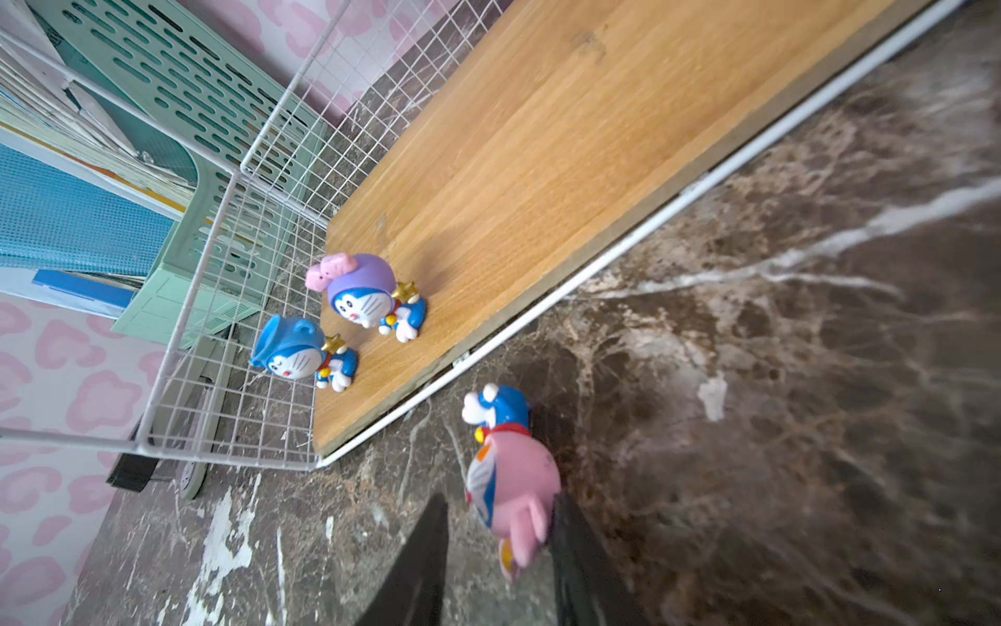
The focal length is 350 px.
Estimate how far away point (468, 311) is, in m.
0.152
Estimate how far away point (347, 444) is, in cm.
18.8
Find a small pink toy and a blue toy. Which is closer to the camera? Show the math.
Small pink toy: pixel (512, 479), depth ≈ 9.8 cm
Blue toy: pixel (293, 350), depth ≈ 16.7 cm
Depths: 9.8 < 16.7
Answer: small pink toy
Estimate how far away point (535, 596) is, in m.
0.109
